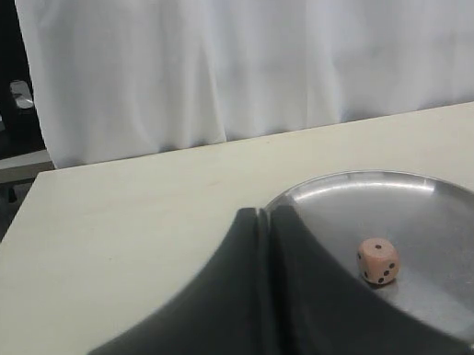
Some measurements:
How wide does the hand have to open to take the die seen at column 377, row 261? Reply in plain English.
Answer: The width of the die seen at column 377, row 261 is 0.034 meters.
